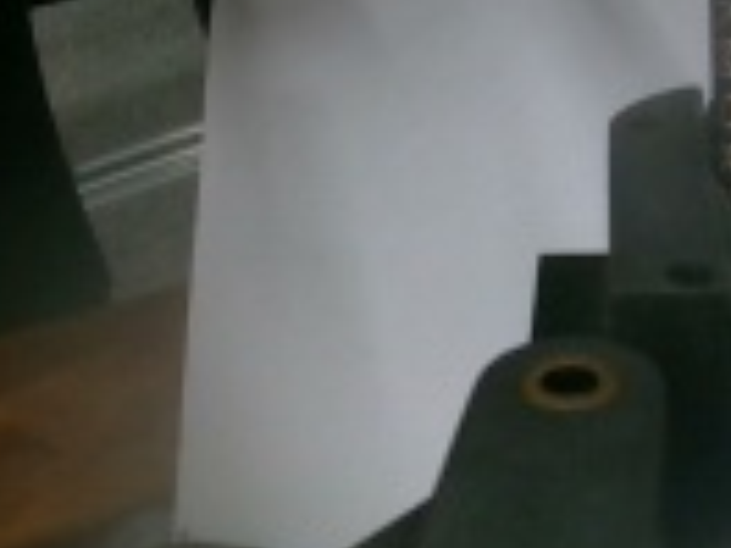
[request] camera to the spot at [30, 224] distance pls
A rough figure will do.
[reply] 56 cm
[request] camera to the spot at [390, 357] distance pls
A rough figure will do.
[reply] 26 cm
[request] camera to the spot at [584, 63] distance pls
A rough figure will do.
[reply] 31 cm
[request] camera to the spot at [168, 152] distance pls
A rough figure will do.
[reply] 155 cm
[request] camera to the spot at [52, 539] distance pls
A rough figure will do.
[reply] 33 cm
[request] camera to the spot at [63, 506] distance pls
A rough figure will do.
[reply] 34 cm
